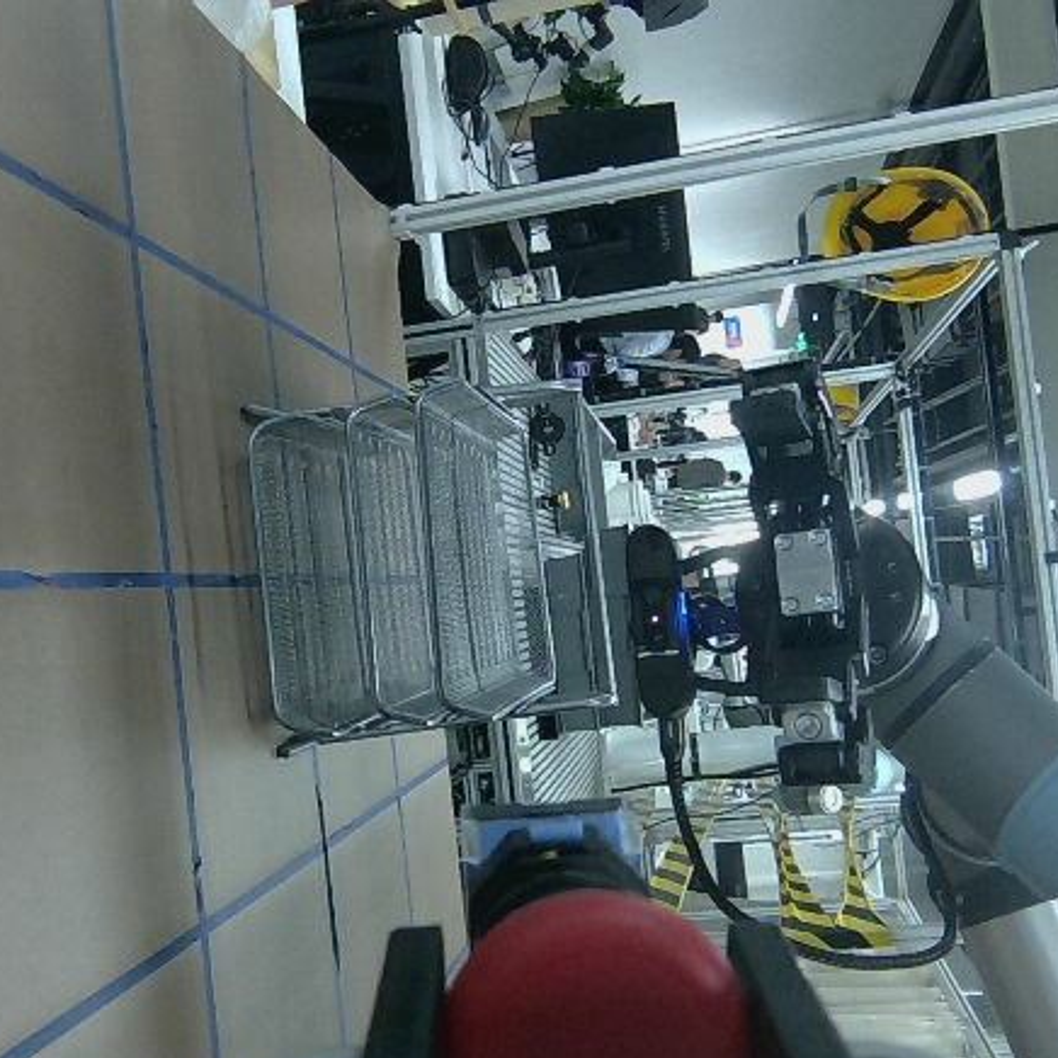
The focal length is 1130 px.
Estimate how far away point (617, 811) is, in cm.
18.4
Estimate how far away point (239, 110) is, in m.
0.997
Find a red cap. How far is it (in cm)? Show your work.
Position in the image: (593, 1037)
Edges: (445, 1027), (746, 1027)
Apparent span = 746 - 445 = 301 px
Actual span: about 3.2 cm
Distance from the camera = focal length * actual span / apparent span = 1130 * 3.2 / 301 = 12.0 cm
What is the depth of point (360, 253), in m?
1.333
